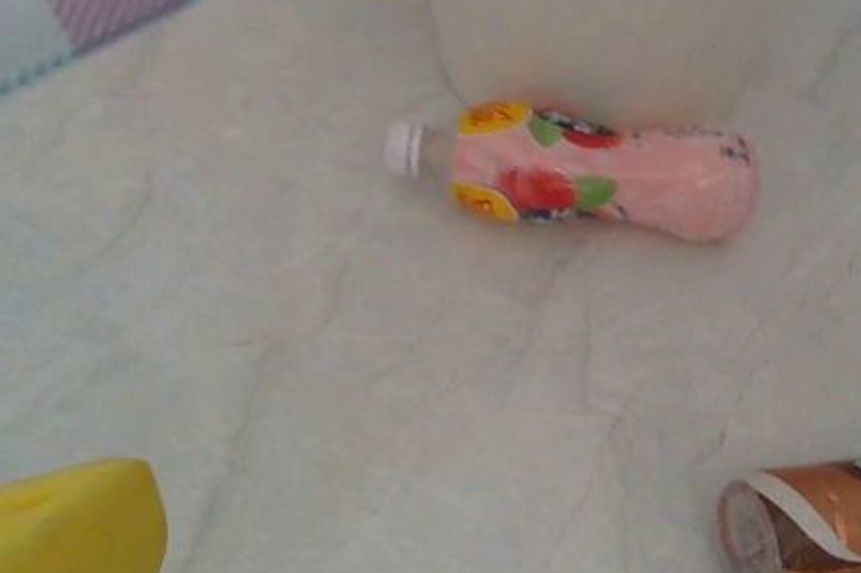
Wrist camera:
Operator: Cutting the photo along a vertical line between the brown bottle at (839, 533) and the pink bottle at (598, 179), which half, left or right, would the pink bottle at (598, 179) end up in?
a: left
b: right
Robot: a
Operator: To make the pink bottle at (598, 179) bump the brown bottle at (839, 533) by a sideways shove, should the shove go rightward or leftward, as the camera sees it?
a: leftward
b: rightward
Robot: b
